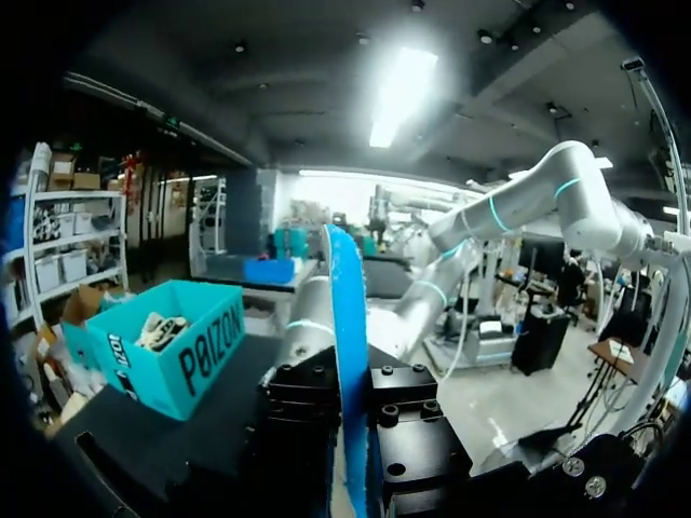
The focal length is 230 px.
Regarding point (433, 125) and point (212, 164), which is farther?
point (212, 164)

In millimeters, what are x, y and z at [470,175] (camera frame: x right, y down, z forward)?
(2712, -2045, 4432)

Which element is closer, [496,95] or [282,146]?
[496,95]

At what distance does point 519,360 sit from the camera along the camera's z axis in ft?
4.87

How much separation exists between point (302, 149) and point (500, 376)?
524.6 cm

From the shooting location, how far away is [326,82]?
2.27 m

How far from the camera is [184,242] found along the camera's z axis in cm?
353.8

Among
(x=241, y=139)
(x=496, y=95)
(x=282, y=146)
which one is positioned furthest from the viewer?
(x=282, y=146)

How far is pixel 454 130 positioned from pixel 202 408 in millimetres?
4167

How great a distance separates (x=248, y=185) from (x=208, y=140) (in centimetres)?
258.0

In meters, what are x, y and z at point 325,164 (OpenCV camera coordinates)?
(-0.565, -2.182, 4.617)

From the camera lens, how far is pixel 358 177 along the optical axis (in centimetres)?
466.6

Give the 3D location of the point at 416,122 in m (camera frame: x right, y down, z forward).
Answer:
(0.999, -2.199, 2.932)

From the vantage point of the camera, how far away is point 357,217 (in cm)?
488.2

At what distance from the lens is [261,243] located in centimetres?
180.9

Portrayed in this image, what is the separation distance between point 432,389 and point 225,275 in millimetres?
1622

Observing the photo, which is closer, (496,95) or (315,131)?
(496,95)

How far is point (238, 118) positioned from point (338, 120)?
1.81 metres

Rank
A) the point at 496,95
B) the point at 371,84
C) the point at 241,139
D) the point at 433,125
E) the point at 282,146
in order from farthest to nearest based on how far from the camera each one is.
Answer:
the point at 282,146, the point at 241,139, the point at 433,125, the point at 371,84, the point at 496,95

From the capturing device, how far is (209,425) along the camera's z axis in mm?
278

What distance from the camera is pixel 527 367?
4.731ft

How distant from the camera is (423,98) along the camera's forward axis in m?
2.28

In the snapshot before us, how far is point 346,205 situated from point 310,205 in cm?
78.9
